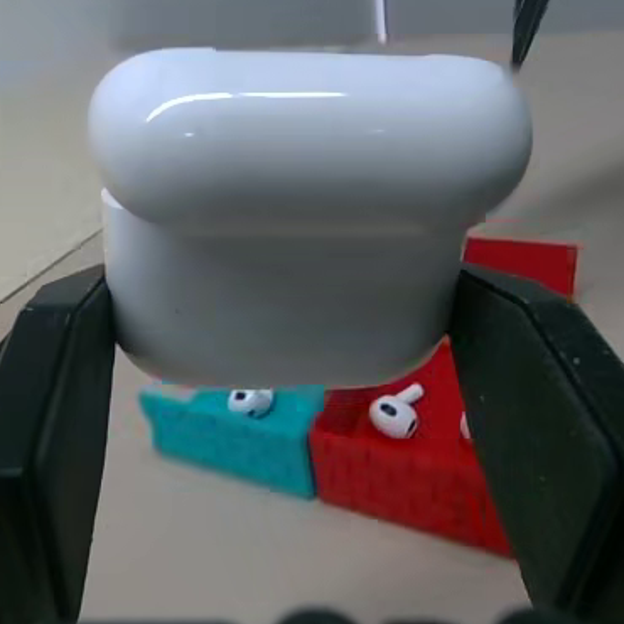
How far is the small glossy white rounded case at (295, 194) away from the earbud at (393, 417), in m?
approximately 0.198 m
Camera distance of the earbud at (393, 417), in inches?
approximately 9.8 in
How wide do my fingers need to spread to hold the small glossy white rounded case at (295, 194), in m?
approximately 0.046 m
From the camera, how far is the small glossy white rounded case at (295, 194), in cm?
approximately 7.4 cm
